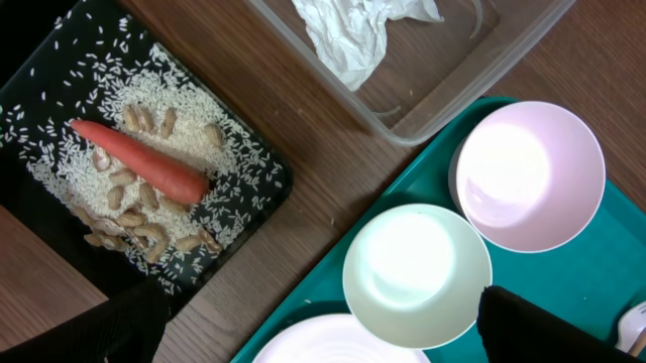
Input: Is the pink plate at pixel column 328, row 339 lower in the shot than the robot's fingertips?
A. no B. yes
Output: B
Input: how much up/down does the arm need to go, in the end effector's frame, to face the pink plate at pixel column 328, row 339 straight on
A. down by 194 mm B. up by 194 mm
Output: A
